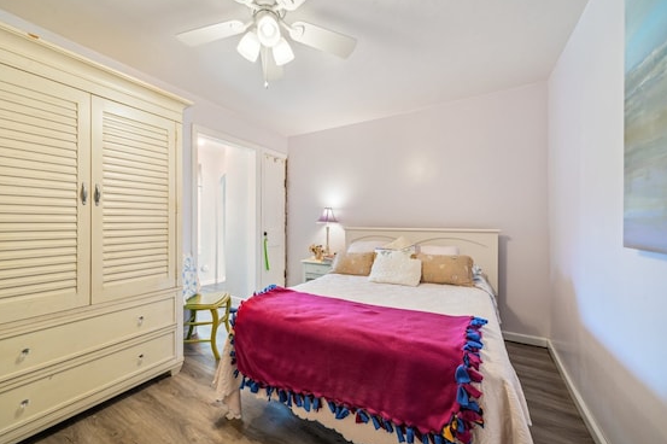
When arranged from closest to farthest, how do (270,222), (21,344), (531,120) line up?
1. (21,344)
2. (531,120)
3. (270,222)

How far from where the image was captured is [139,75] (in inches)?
93.2

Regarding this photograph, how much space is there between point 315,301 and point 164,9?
6.85ft

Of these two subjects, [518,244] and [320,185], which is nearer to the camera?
[518,244]

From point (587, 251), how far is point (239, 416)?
2.35 meters

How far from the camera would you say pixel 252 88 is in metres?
2.70

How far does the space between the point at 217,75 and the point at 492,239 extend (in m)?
3.08

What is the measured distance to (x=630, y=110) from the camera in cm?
123

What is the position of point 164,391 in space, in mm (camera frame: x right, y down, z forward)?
(-1220, 1215, 1920)

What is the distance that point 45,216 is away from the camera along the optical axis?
1.44m

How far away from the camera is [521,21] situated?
75.3 inches

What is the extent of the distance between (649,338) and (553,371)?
1.52m

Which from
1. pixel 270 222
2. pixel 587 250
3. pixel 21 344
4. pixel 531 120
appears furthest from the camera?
pixel 270 222

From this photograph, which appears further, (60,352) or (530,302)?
(530,302)

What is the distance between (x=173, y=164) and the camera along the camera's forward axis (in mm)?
2114

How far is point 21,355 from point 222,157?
13.8ft

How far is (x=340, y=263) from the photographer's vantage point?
9.83ft

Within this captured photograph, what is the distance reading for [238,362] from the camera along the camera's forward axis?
5.44ft

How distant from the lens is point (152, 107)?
6.41ft

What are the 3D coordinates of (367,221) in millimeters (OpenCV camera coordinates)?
(423, -9, 3742)

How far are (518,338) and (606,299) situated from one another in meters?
1.62

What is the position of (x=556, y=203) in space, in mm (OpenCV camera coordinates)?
(1889, -160, 2535)

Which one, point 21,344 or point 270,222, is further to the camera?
point 270,222
